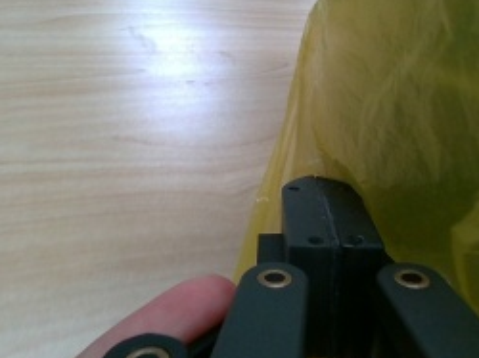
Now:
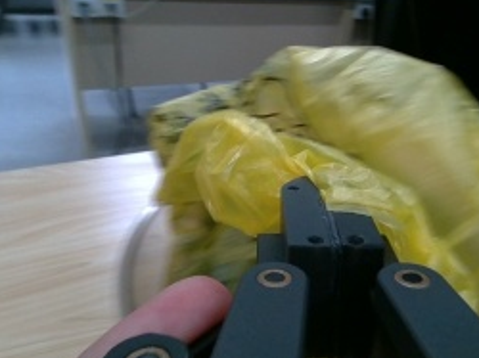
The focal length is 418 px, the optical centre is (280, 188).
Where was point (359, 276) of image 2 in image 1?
on the gripper
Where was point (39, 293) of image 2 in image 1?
[73, 97]
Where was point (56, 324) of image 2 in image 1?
[99, 142]
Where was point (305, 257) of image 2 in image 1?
on the gripper
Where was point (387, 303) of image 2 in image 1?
on the gripper
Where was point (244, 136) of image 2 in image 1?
out of view
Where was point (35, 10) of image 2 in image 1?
out of view
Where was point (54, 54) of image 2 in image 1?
out of view
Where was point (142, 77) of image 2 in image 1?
out of view
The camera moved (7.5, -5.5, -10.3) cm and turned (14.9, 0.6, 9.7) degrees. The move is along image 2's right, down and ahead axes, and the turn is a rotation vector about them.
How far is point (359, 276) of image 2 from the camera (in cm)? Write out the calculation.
Match in image 1: it moves with the camera, so can't triangulate
Depth ≈ 8.4 cm
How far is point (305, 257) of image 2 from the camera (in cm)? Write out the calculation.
Match in image 1: it moves with the camera, so can't triangulate
Depth ≈ 8.3 cm
